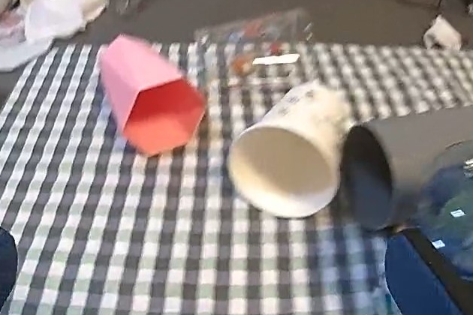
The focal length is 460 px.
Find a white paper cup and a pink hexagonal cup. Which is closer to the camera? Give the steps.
White paper cup: at (281, 164), depth ≈ 29.3 cm
Pink hexagonal cup: at (156, 103), depth ≈ 33.8 cm
Depths: 29.3 < 33.8
Closer to the camera: white paper cup
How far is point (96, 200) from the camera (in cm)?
31.6
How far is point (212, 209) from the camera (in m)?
0.309
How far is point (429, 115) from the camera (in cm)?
28.3
